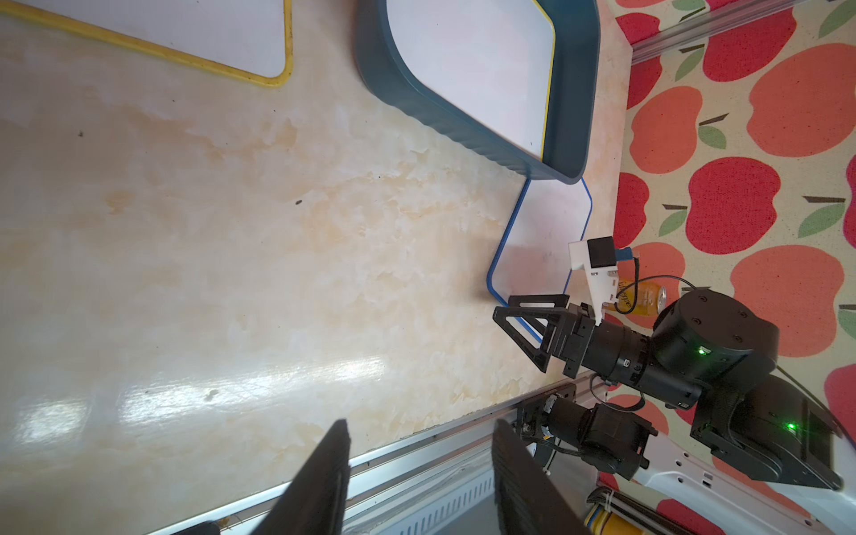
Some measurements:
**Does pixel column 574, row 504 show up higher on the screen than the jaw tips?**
no

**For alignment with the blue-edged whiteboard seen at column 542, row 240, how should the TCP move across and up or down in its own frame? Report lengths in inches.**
right by 8 inches and down by 4 inches

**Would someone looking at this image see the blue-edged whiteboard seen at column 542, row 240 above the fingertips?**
yes

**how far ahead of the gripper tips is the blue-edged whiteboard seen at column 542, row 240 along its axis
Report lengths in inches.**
around 15 inches

